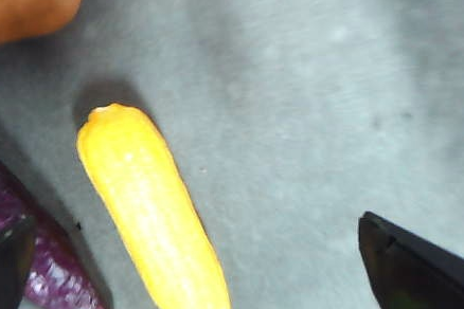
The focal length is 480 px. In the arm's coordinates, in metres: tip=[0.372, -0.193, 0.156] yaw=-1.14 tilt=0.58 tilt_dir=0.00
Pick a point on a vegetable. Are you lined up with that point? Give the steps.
Vegetable: at (125, 158)
Where the gripper would land: (144, 223)
Gap right in the picture ≈ -0.010 m
Gap up in the picture ≈ 0.030 m
Picture right, in the arm's axes = (cos(yaw), sin(yaw)) = (cos(-1.14), sin(-1.14)) = (0.418, -0.909)
Picture up, in the arm's axes = (-sin(yaw), cos(yaw)) = (0.909, 0.418)
Move = gap right × picture right + gap up × picture up = -0.010 × (0.418, -0.909) + 0.030 × (0.909, 0.418) = (0.023, 0.022) m
Goal = tip + move = (0.372, -0.193) + (0.023, 0.022) = (0.395, -0.171) m
Distance to move = √(0.023² + 0.022²) = 0.032 m
Lined up (within 0.02 m)? 0.032 ≥ 0.02, so no
